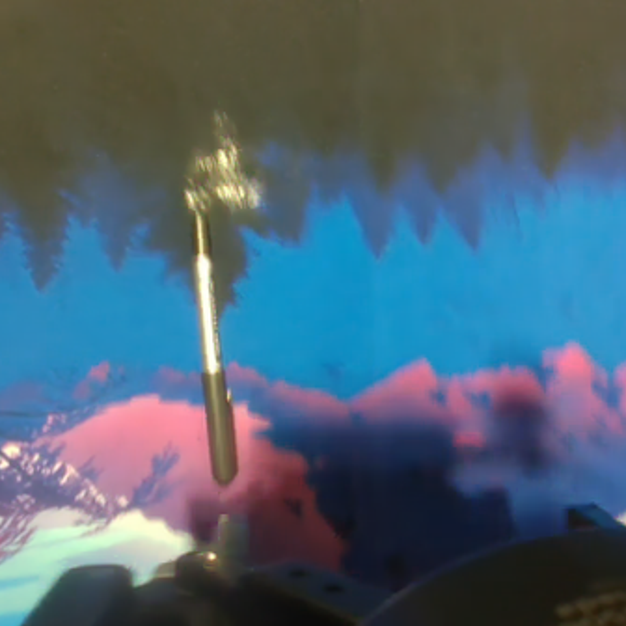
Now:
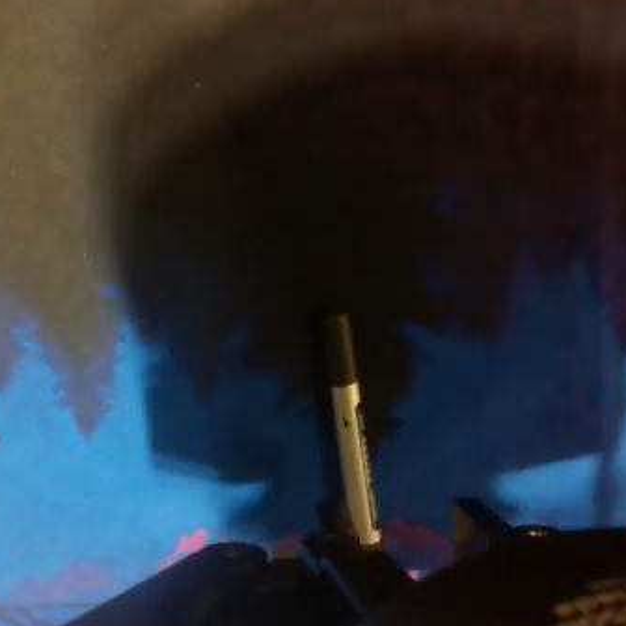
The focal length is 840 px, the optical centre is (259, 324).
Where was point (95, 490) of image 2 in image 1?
[40, 327]
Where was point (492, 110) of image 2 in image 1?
[291, 103]
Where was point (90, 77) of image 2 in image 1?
[67, 67]
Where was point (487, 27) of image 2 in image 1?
[287, 57]
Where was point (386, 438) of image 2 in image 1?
[229, 303]
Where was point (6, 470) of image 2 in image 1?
out of view
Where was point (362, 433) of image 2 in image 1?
[213, 295]
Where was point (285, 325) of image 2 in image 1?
[169, 222]
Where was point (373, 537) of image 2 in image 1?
[218, 371]
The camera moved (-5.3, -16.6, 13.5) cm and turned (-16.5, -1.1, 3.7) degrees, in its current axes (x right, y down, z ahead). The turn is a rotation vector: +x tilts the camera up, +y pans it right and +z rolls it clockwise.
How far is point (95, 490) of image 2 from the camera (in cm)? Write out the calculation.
Same point in image 1: (40, 327)
Lens distortion: small
Without the rotation = (40, 327) rotated by (16.5, 1.1, -3.7) degrees = (42, 94)
Disparity in y = 94 - 490 = -396 px
Pixels from centre = 94 - 324 = -230 px
Depth = (focal length * move down - pixels from centre * move ahead) / disparity = (840 * (-16.6) - (-230) * 13.5) / (-396) = (-13944 - (-3105)) / (-396) = -10839 / (-396) = 27.4 cm
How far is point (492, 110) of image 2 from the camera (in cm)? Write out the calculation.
Same point in image 1: (291, 103)
Lens distortion: small
Without the rotation = (291, 103) rotated by (16.5, 1.1, -3.7) degrees = (288, -188)
Disparity in y = -188 - 110 = -298 px
Pixels from centre = -188 - 324 = -512 px
Depth = (focal length * move down - pixels from centre * move ahead) / disparity = (840 * (-16.6) - (-512) * 13.5) / (-298) = (-13944 - (-6912)) / (-298) = -7032 / (-298) = 23.6 cm
